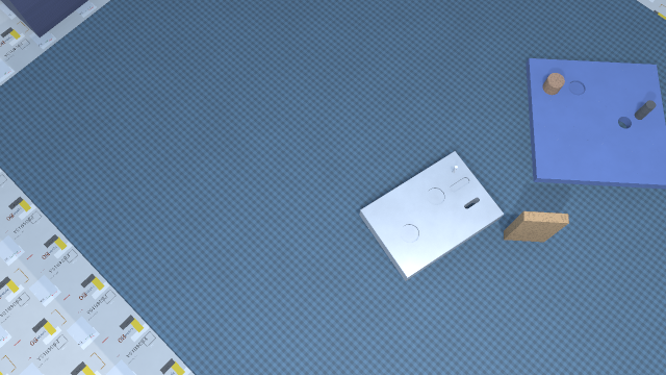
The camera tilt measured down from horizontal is 70 degrees.
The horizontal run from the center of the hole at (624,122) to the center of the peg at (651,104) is 2.8 centimeters.
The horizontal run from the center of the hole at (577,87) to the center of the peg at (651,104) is 10.6 centimeters.
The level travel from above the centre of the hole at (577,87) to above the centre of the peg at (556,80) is 4.3 centimeters.
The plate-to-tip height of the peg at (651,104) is 3.8 centimeters.
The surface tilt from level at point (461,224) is 0 degrees.
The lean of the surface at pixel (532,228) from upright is 0 degrees.
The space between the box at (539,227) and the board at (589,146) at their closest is 8.4 centimeters.
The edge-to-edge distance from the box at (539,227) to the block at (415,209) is 1.8 centimeters.
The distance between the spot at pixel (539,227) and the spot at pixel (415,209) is 17.7 centimeters.
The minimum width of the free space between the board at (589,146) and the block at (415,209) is 8.3 centimeters.
